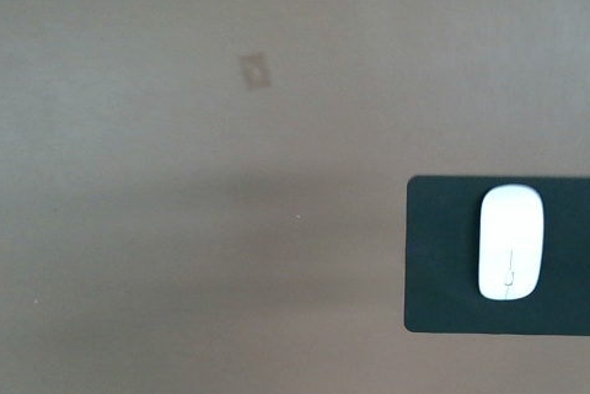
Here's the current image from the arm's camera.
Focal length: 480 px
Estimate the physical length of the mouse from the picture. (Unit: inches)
4.4
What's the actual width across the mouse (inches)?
2.3
